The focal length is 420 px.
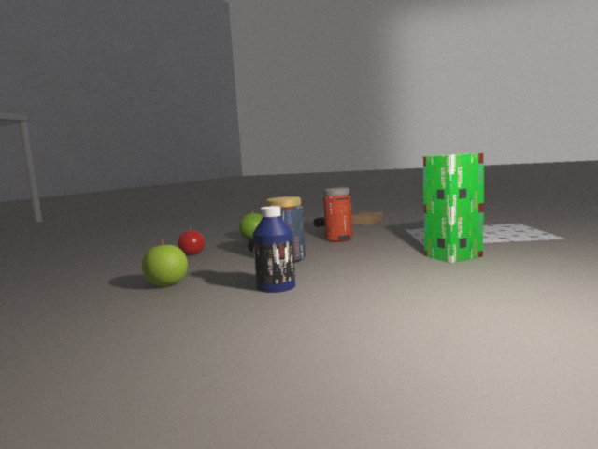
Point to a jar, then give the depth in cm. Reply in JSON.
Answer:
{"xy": [337, 214], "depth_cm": 99.7}

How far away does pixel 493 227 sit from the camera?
107.4cm

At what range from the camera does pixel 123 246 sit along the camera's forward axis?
113.5 cm

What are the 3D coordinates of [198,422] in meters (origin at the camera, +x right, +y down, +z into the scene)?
(-0.080, 0.158, 0.338)

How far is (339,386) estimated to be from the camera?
37.8 cm

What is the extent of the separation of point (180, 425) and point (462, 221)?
0.601 meters

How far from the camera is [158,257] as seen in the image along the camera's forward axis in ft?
2.295

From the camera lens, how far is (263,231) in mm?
649

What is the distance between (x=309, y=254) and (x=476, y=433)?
611mm

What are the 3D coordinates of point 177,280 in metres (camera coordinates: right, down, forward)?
(-0.208, 0.095, 0.720)

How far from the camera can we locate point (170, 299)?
2.148 feet

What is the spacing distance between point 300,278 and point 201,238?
0.325m

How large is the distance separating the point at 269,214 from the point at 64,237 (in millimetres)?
1011

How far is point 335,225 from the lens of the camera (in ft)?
3.287

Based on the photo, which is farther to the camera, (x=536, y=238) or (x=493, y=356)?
(x=536, y=238)

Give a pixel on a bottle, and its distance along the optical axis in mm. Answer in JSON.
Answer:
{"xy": [274, 253], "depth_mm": 647}

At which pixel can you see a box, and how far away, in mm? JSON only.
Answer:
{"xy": [367, 218], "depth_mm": 1231}

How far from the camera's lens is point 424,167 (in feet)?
2.617

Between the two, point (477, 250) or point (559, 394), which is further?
point (477, 250)

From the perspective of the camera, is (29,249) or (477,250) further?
(29,249)
